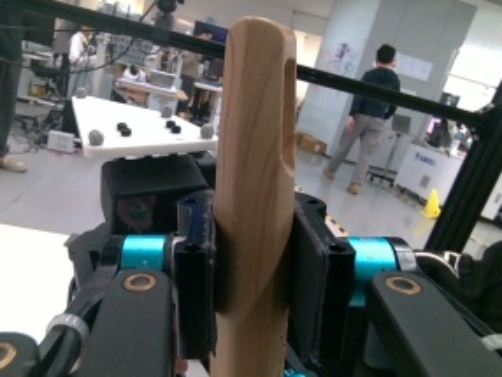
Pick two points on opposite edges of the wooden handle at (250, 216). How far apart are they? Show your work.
Physical span ≈ 1.7 cm
Endpoints: (216, 216), (291, 217)
Apparent span = √((291 − 216)² + (217 − 216)²) = 75 px
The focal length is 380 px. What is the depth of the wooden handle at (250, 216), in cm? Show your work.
Distance from the camera = focal length × physical span ÷ apparent span = 380 × 1.7 ÷ 75 = 8.6 cm
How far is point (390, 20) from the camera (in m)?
4.499
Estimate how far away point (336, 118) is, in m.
4.453
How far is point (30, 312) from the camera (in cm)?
41.6
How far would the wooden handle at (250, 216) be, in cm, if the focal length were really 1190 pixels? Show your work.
Distance from the camera = focal length × physical span ÷ apparent span = 1190 × 1.7 ÷ 75 = 27.0 cm
